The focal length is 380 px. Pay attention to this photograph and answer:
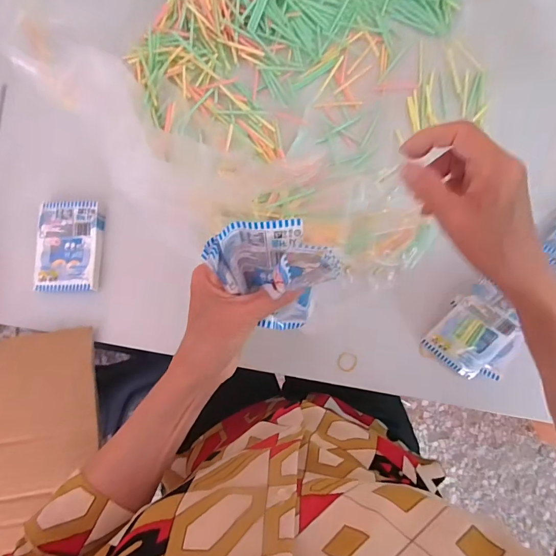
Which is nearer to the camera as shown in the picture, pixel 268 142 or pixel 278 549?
pixel 278 549

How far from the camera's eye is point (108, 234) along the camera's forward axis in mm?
450

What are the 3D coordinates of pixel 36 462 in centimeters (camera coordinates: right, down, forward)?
(-26.0, 19.9, 40.4)

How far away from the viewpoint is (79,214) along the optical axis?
436 millimetres

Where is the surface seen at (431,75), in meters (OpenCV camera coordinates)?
(0.191, -0.252, 0.468)

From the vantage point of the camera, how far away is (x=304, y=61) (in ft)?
1.542

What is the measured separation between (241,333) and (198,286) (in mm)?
52

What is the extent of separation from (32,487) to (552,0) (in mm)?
804

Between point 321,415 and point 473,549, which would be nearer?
point 473,549

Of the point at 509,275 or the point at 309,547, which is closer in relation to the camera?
the point at 309,547

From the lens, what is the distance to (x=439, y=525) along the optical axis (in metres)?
0.240

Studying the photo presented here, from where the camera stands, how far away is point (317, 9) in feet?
1.556

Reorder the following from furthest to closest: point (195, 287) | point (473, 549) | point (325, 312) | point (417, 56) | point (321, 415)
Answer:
1. point (417, 56)
2. point (325, 312)
3. point (321, 415)
4. point (195, 287)
5. point (473, 549)

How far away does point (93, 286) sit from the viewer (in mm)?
427

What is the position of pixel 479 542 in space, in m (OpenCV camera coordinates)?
(0.124, 0.164, 0.232)

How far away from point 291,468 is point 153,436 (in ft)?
0.368

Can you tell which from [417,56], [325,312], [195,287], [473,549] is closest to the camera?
[473,549]

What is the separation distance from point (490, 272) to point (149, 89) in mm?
417

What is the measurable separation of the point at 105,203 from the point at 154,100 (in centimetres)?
13.6

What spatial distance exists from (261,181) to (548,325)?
305mm

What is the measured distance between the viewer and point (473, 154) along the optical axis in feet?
0.854

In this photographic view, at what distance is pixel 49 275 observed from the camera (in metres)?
0.425

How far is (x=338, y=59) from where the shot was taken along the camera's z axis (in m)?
0.469
